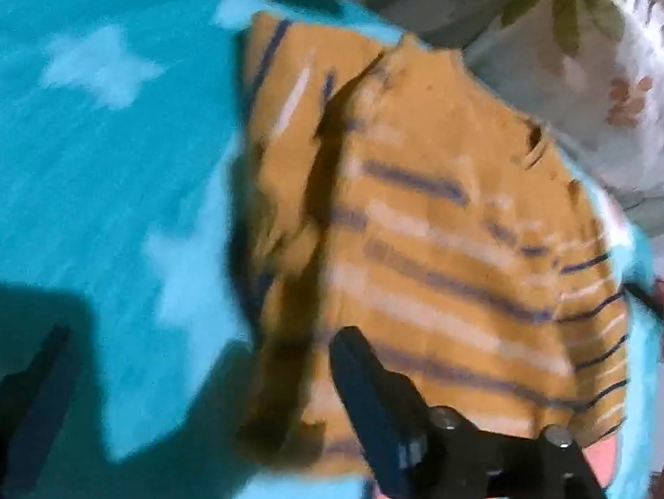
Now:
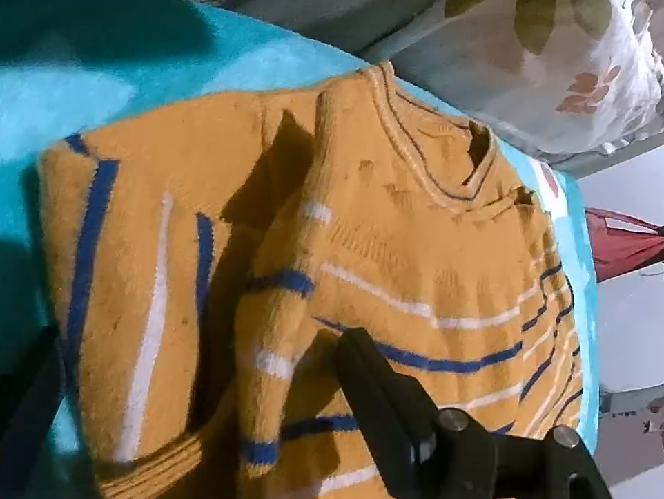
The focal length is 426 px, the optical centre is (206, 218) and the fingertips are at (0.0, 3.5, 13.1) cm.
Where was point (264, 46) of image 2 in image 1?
[373, 23]
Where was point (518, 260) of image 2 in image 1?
[561, 217]
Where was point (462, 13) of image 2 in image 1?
[512, 23]
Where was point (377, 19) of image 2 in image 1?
[459, 35]
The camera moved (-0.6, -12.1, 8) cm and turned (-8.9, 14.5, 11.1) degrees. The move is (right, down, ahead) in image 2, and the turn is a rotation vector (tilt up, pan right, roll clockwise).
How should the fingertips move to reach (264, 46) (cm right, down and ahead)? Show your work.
In image 1: (373, 23)
Lens distortion: too large to triangulate
Depth ≈ 19.1 cm
Right of the camera ≈ 2.8 cm
Down from the camera ≈ -8.2 cm
Offset = (right, down, depth) − fingertips = (2.8, -8.2, 19.1) − (0.0, 3.5, 13.1) = (2.8, -11.7, 6.0) cm
Between the fingers? no
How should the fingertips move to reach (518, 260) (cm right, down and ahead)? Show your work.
In image 1: (561, 217)
Lens distortion: too large to triangulate
Depth ≈ 23.3 cm
Right of the camera ≈ 21.3 cm
Down from the camera ≈ 2.9 cm
Offset = (right, down, depth) − fingertips = (21.3, 2.9, 23.3) − (0.0, 3.5, 13.1) = (21.3, -0.6, 10.2) cm
Between the fingers? no
